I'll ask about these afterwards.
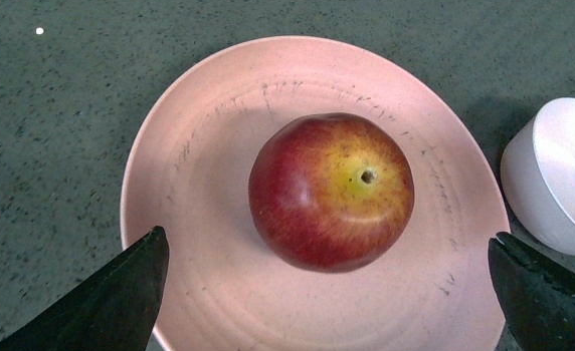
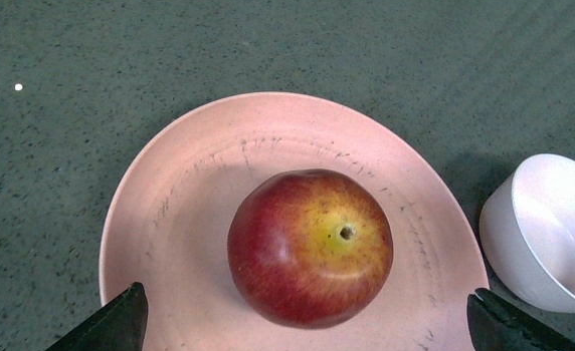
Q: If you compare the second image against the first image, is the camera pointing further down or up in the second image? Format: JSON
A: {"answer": "up"}
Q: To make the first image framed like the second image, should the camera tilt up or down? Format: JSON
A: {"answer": "up"}
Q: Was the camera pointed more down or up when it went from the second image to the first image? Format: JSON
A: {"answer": "down"}
